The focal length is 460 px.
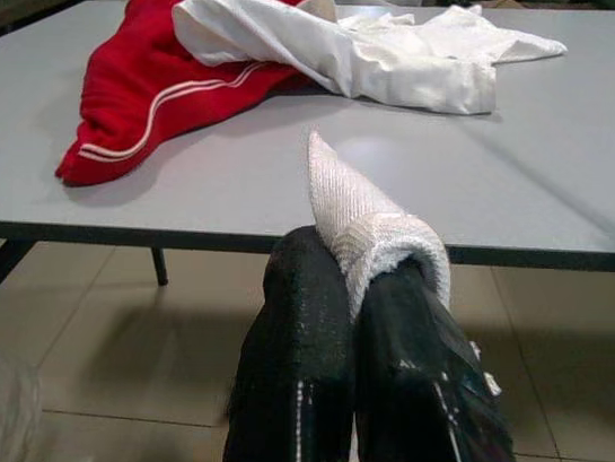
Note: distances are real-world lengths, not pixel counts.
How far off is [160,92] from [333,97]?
6.75 inches

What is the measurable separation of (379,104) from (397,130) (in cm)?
6.2

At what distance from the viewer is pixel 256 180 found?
34.2 centimetres

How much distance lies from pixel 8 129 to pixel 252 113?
21.9cm

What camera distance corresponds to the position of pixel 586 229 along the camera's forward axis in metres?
0.292

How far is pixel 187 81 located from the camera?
0.409 m

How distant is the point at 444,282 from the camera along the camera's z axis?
77mm

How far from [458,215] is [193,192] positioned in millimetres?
183

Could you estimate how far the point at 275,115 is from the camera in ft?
1.420

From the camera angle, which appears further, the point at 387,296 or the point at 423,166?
the point at 423,166

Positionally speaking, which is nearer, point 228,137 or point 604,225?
point 604,225

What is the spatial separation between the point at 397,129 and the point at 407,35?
0.735ft

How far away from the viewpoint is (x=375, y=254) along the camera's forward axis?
0.070m

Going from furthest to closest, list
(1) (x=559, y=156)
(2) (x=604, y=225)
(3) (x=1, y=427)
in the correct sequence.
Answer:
(3) (x=1, y=427)
(1) (x=559, y=156)
(2) (x=604, y=225)

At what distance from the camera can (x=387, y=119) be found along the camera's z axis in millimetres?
427

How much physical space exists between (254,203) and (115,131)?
0.417 feet

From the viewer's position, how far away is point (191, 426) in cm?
92.3

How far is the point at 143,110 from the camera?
37.7cm

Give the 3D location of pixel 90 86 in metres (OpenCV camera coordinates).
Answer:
(-0.185, -0.124, 0.390)

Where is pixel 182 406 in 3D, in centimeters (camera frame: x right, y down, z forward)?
(-25.6, 35.8, 95.3)

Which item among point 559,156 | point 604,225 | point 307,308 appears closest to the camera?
point 307,308

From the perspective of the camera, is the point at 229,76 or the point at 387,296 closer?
the point at 387,296

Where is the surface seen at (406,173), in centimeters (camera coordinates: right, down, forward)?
(7.5, -4.3, 34.9)
